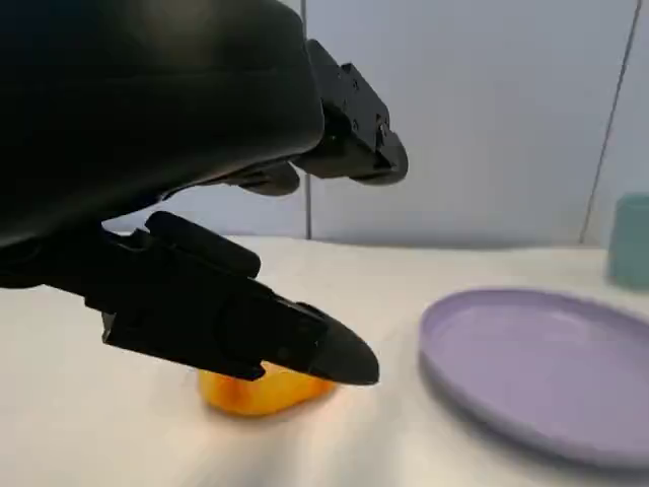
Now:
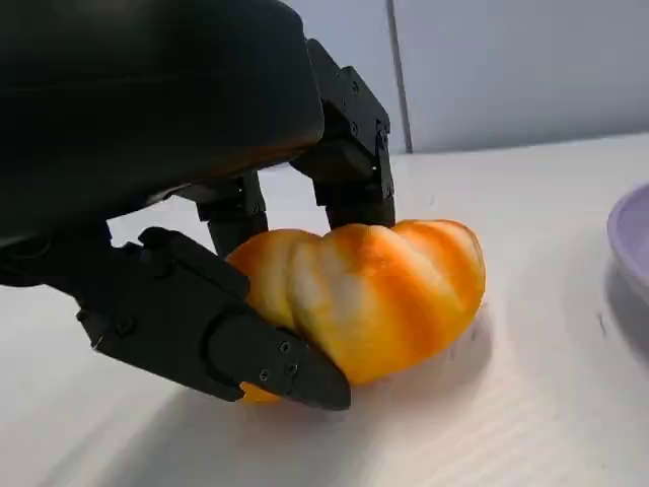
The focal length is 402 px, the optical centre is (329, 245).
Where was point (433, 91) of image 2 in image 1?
[331, 201]
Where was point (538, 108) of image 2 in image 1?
[398, 224]
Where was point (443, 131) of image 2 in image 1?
[335, 229]
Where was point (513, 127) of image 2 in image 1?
[382, 233]
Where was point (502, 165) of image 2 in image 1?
[373, 263]
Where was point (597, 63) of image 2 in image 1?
[433, 203]
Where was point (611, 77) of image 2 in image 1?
[441, 213]
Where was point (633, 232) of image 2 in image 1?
[432, 330]
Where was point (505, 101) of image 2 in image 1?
[378, 216]
